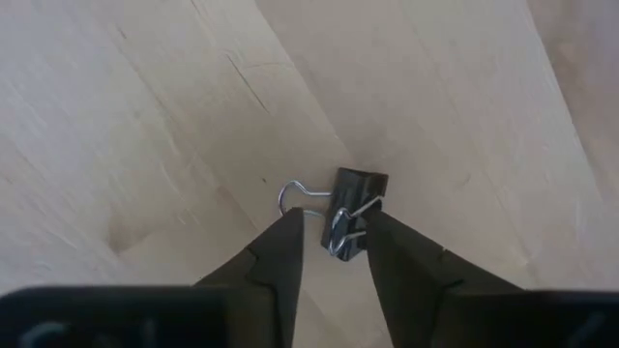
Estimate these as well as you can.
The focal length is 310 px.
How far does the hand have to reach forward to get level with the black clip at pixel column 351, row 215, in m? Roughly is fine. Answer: 0.01
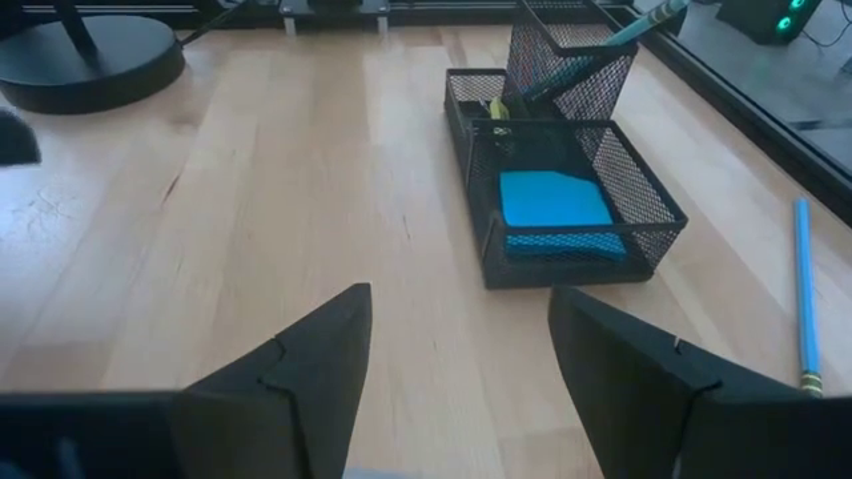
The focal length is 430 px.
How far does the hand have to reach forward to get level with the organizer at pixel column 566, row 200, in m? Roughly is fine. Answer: 0.20
